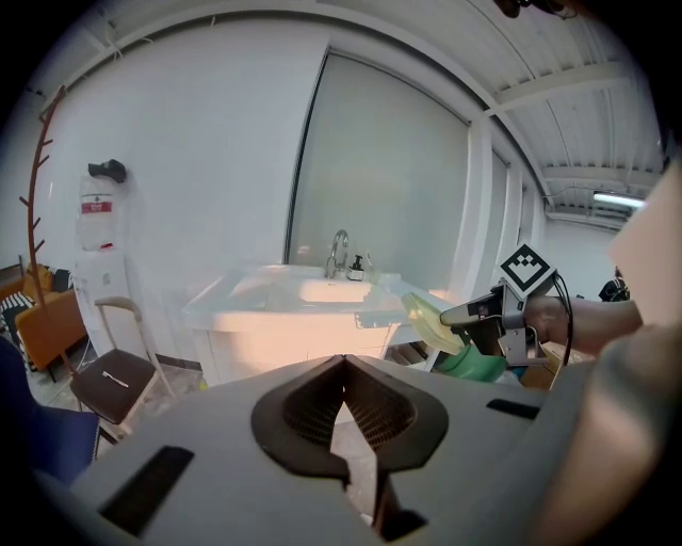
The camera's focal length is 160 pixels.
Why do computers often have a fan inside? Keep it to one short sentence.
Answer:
A fan moves air to keep the parts from overheating.
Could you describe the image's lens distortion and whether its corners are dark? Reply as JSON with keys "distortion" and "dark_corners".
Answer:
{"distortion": "strong fisheye", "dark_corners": true}
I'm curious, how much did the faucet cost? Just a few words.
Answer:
Can't tell from a photo.
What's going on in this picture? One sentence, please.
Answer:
A fisheye view past a gripper's dark jaws shows a bright white room with a sink and faucet, some chairs on the left, and a person's arm with a second gripper device on the right.
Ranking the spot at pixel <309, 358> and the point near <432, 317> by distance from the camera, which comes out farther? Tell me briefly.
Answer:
I'd go with the spot at pixel <309, 358>.
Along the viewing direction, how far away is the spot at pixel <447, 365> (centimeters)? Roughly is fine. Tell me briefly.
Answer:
About 87 centimeters from the camera.
